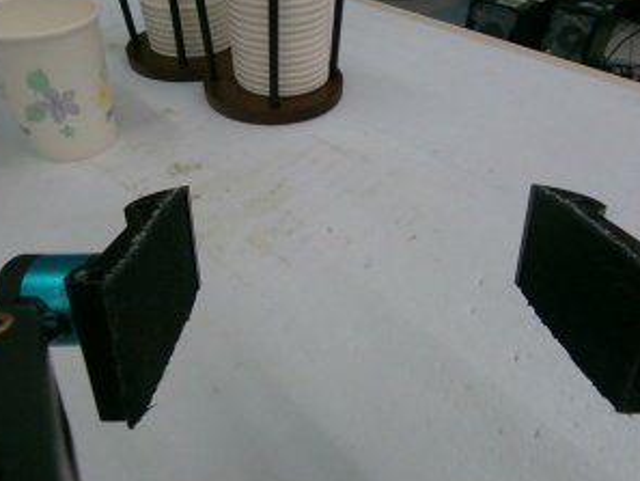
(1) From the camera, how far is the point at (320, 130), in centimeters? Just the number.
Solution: 32.8
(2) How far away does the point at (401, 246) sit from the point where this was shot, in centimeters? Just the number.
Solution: 24.6
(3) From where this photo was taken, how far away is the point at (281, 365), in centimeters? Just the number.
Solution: 19.4
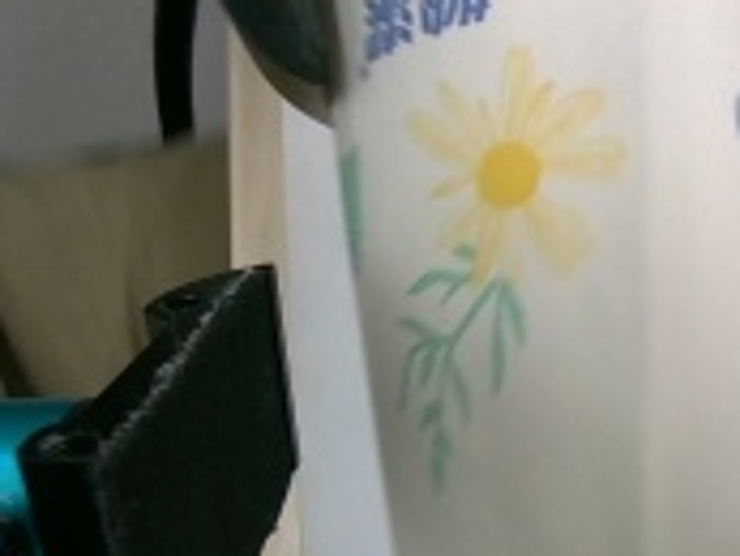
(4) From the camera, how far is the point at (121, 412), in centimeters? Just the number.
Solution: 7.9
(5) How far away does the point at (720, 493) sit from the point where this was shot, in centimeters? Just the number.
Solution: 7.7
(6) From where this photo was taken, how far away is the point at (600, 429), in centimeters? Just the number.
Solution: 7.8
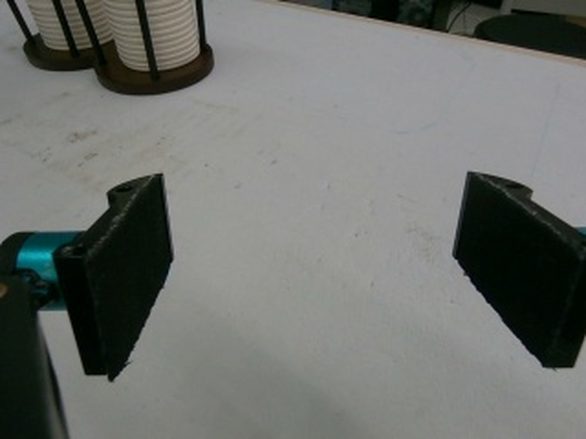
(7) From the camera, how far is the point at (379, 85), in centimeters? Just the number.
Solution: 34.2
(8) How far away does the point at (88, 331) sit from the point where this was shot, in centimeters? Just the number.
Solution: 7.2
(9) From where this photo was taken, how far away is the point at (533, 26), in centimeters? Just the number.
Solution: 102.5
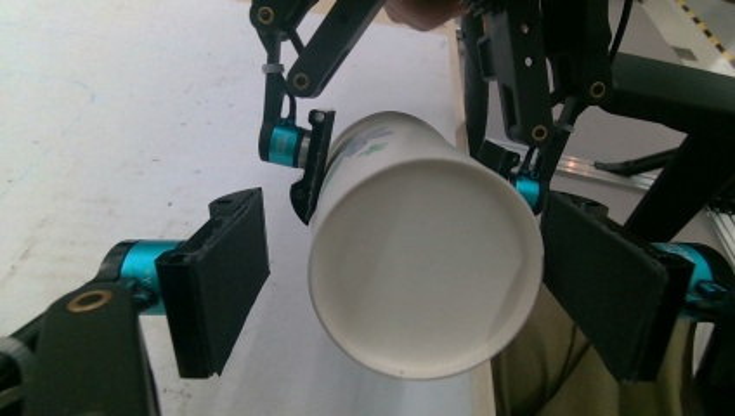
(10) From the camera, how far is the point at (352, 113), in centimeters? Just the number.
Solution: 33.2
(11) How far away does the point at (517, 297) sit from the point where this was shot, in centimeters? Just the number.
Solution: 9.1
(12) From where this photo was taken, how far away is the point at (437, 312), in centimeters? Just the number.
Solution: 9.1
